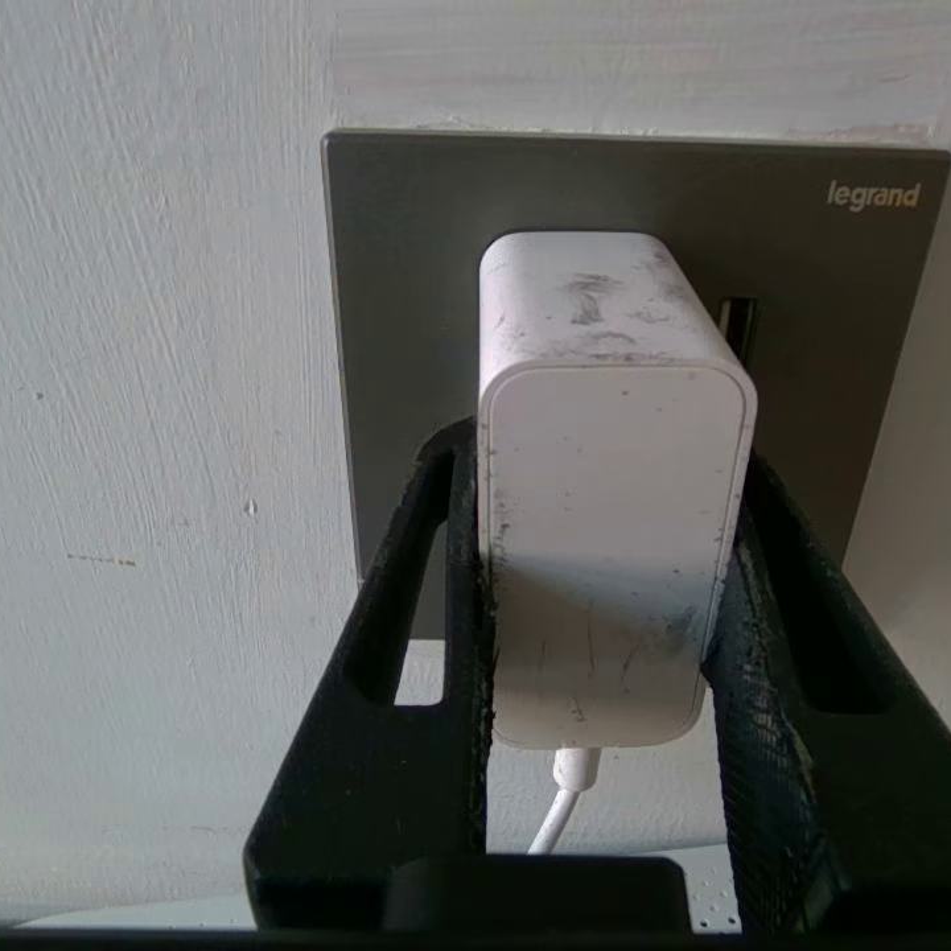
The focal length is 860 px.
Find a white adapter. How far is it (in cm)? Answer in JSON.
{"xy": [616, 391], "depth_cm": 9.1}
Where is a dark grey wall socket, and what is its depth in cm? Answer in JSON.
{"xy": [793, 226], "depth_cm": 12.8}
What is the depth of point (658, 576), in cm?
10.3
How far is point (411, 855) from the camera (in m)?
0.066
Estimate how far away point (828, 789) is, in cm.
6.9
